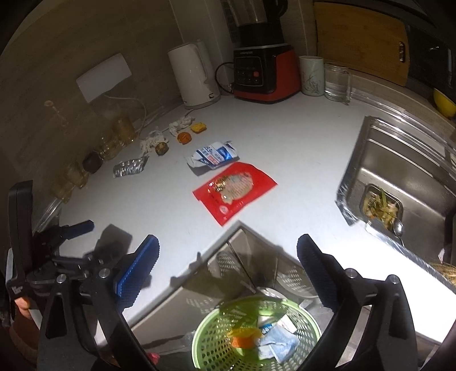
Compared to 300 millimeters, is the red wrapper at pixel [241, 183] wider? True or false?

False

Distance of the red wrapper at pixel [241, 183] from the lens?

Around 29.8 centimeters

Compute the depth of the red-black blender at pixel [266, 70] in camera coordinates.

Around 42.2 centimeters

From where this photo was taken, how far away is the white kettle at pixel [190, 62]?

Around 46.8 centimeters

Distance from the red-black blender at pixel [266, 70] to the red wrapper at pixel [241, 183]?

Around 36.9 centimeters

